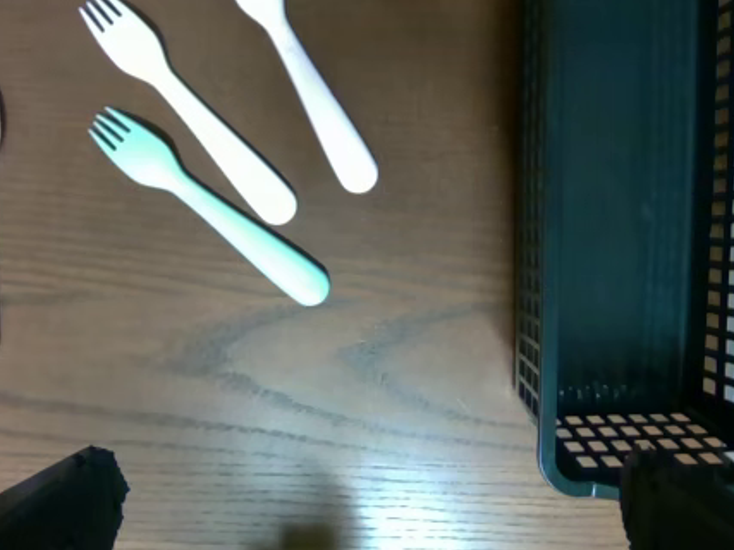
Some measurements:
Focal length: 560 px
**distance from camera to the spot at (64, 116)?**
30.6 cm

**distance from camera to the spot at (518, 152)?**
31.6 cm

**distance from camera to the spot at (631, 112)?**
31.4 cm

